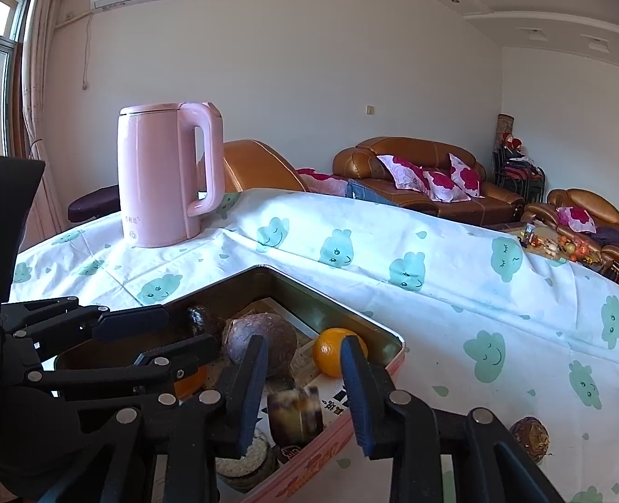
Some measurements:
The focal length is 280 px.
The spot at (319,338) closer than 1ft to the lens? Yes or no? Answer: Yes
For the log: distance between the spot at (290,180) and the spot at (409,134)? Use a full sentence. Answer: Measured in 3D, the distance from the spot at (290,180) to the spot at (409,134) is 7.3ft.
Farther one, the spot at (338,170) or the spot at (101,338)? Use a full sentence. Answer: Of the spot at (338,170) and the spot at (101,338), the one sitting further away is the spot at (338,170).
What's the distance to the spot at (409,134) from the camera position? Use a full sentence. Answer: The spot at (409,134) is at a depth of 8.9ft.
For this image, determine the depth of the spot at (334,165). Use a full sentence. Answer: Seen from the camera, the spot at (334,165) lies at a depth of 8.1ft.
Which object, the spot at (497,88) or the spot at (290,180), has more distance to the camera? Use a full sentence. Answer: Comparing the spot at (290,180) and the spot at (497,88), the more distant object is the spot at (497,88).
